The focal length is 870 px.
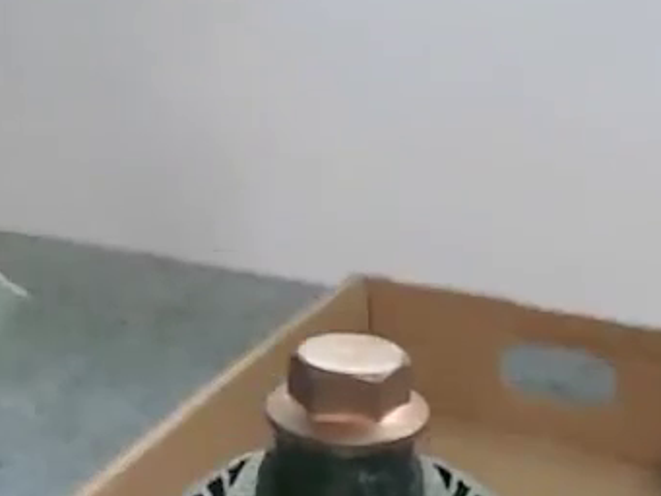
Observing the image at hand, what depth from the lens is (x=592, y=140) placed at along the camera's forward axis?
45.8 centimetres

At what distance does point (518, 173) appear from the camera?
483 mm

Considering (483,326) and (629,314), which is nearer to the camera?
(483,326)

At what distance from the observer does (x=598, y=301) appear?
485mm

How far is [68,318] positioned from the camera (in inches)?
19.99

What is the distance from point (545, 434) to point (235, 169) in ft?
0.915

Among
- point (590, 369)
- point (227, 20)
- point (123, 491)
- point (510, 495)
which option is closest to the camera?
point (123, 491)

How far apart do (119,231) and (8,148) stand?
0.313 ft

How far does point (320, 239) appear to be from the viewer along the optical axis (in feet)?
1.818

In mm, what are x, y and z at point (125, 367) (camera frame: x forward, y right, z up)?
(452, -102, -60)

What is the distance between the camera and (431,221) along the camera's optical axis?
517mm

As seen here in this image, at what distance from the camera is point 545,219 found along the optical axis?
19.05 inches

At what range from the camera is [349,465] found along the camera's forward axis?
0.110 m

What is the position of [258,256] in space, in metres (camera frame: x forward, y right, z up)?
(0.578, -0.046, -0.006)

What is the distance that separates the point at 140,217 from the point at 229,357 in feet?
0.605

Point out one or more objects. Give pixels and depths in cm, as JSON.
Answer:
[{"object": "pale wall", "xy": [489, 103], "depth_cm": 47.7}]

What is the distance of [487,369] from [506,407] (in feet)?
0.064

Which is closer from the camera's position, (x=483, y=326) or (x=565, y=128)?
(x=483, y=326)
